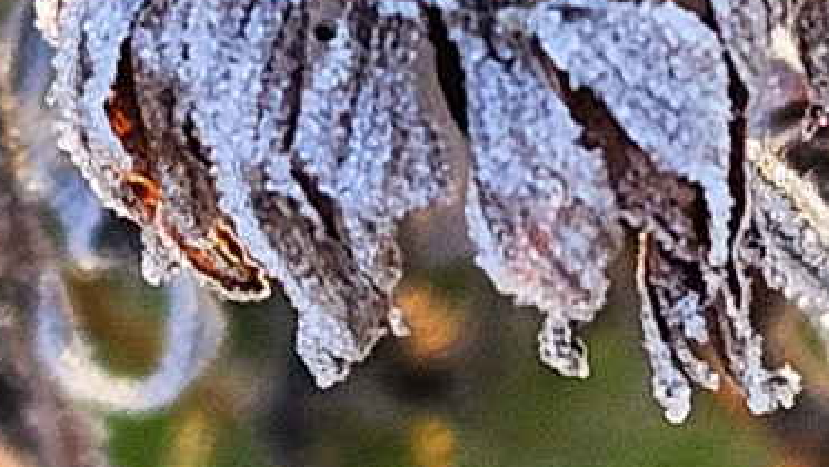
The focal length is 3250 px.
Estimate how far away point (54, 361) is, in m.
0.182
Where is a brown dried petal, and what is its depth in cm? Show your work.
Location: (532, 179)
Edge pixels: (487, 25), (574, 321)
Size in pixels = sqrt((574 - 487)^2 + (321 - 25)^2) = 309 px
Actual size ≈ 1.2 cm
Depth = focal length * actual size / size in pixels = 3250 * 1.2 / 309 = 12.6 cm
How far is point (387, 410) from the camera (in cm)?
23.3
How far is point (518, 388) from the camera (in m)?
0.230
